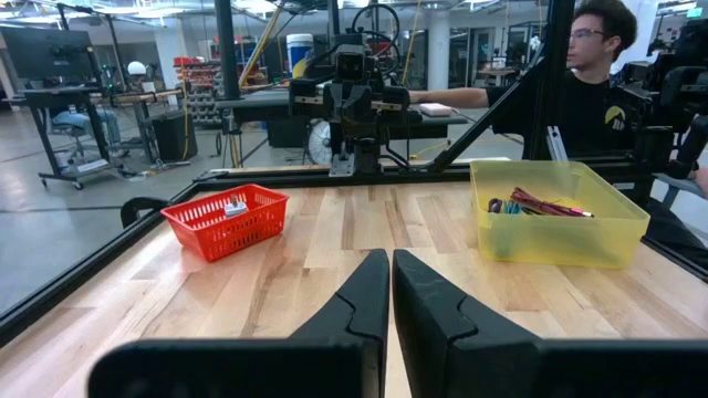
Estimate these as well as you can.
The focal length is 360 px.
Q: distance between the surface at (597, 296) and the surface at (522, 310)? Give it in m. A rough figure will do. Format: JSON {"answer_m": 0.09}
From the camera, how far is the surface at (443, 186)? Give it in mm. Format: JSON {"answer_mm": 674}
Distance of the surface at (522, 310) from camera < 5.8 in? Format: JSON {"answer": false}
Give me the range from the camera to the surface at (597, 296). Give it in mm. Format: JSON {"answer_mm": 370}
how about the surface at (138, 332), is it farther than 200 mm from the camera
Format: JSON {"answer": true}
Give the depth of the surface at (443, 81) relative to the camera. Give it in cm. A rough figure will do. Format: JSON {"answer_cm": 340}
